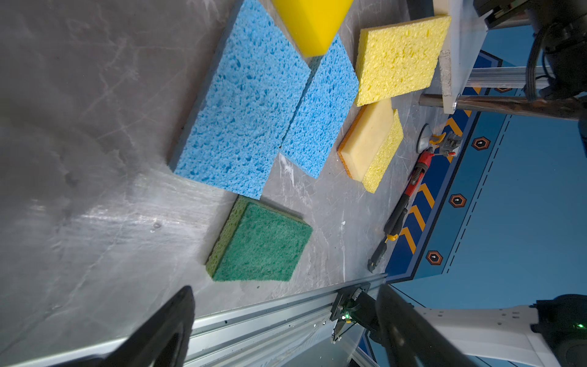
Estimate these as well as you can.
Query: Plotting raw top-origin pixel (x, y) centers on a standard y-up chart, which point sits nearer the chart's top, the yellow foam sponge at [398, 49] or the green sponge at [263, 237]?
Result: the green sponge
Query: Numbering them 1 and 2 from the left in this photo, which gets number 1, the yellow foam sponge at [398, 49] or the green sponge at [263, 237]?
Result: the green sponge
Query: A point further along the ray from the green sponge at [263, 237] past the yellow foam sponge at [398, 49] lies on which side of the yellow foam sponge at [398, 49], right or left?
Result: right
